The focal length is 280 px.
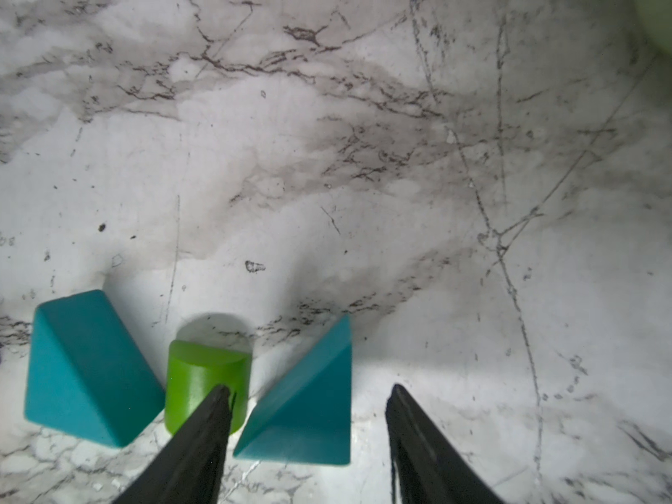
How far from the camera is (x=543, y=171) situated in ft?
0.380

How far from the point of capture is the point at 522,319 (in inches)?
4.69

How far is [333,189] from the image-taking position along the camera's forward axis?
0.385ft

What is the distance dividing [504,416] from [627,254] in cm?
7.4

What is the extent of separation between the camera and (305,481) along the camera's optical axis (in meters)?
0.124

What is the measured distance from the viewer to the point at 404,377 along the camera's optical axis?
12.1cm

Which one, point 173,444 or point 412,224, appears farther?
point 412,224

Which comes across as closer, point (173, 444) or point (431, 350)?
point (173, 444)

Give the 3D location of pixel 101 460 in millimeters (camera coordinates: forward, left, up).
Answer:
(126, 111, -92)

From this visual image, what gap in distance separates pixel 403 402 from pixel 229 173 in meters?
0.103

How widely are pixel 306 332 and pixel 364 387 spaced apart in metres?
0.033

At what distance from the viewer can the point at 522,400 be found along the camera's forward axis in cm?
12.1

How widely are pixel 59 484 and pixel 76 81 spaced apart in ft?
0.584

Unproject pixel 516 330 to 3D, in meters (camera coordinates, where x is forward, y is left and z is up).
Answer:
(0.119, -0.071, -0.029)

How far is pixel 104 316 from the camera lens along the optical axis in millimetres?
115

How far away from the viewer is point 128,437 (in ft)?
0.326

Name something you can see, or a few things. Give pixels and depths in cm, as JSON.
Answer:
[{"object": "teal triangle", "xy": [306, 406], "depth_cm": 9.3}, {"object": "lime-green stub", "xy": [201, 379], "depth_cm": 10.6}]
